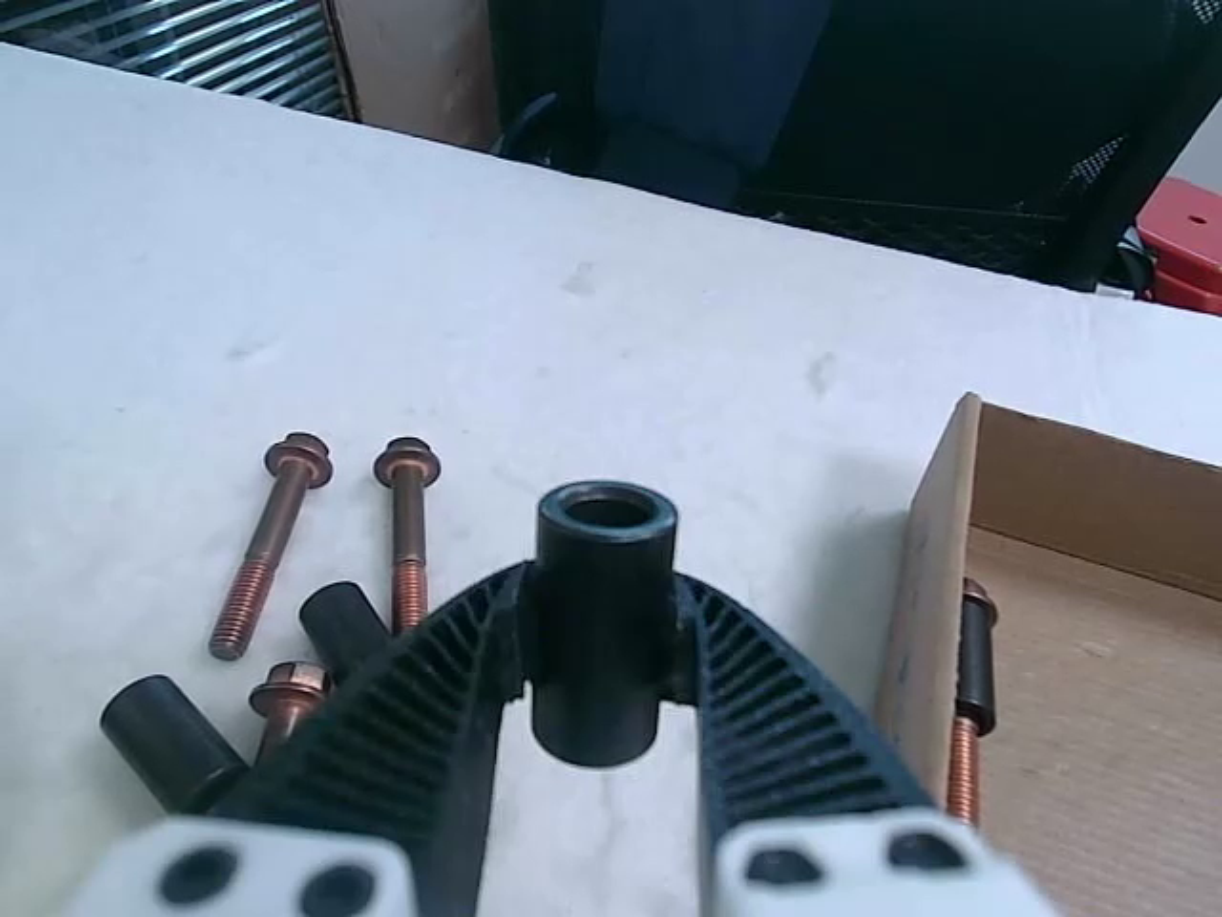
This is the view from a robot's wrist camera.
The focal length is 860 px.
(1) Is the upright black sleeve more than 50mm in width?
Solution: nope
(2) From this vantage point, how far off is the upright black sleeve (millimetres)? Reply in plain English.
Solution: Seen from the camera, the upright black sleeve lies at a depth of 118mm.
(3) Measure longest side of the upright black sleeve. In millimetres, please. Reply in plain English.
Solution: Taking its longest dimension, the upright black sleeve measures about 42mm.
